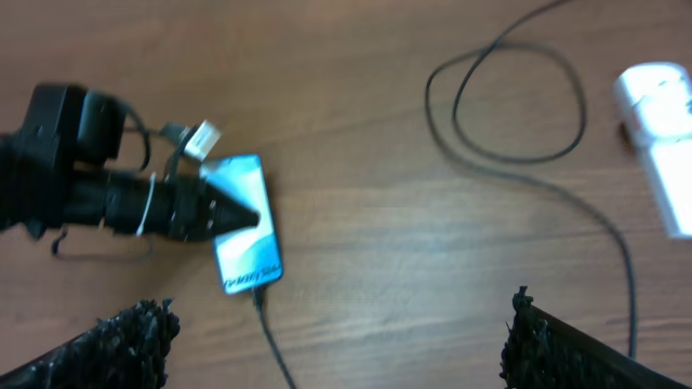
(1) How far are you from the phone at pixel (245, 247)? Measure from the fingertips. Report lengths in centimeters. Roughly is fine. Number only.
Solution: 34
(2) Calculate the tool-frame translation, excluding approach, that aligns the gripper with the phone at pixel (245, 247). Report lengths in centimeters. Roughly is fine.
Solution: left 11, down 16
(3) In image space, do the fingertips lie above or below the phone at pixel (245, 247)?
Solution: below
